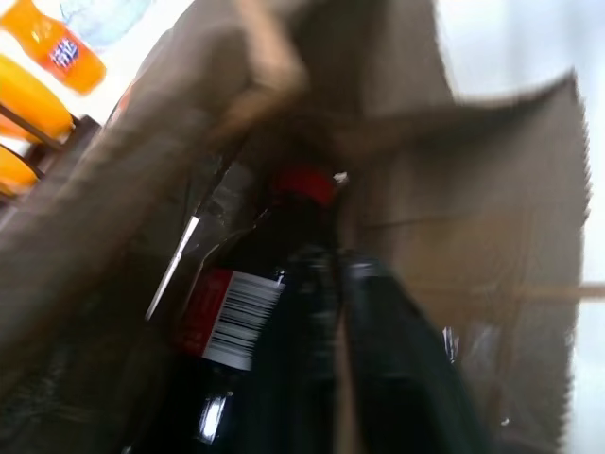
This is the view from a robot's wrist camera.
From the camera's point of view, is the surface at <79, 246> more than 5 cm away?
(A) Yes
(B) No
(A)
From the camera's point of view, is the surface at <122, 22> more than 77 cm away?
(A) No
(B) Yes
(A)
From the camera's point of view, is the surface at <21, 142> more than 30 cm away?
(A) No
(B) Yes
(B)
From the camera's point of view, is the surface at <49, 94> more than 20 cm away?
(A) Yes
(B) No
(A)
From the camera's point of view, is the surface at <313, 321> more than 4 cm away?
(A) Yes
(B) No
(A)
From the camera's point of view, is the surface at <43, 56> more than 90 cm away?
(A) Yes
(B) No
(B)
